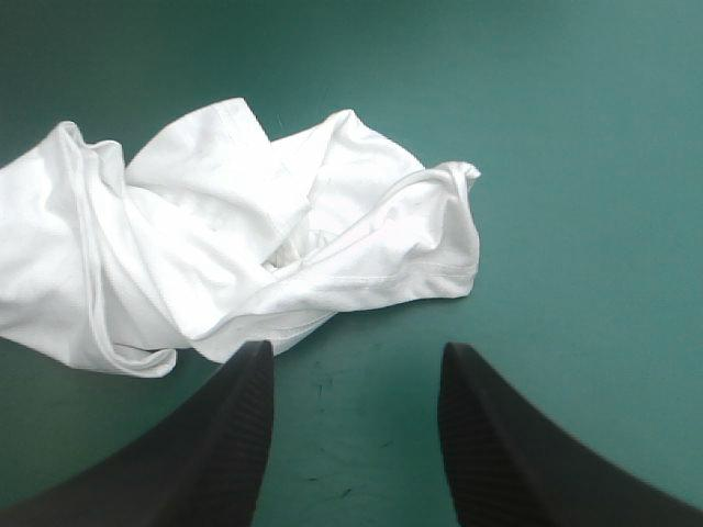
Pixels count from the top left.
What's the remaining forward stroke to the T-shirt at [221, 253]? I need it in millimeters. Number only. 155
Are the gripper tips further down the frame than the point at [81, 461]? no
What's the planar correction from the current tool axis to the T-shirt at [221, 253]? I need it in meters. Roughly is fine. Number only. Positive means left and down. (0.07, 0.03)
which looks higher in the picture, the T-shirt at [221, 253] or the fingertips the T-shirt at [221, 253]
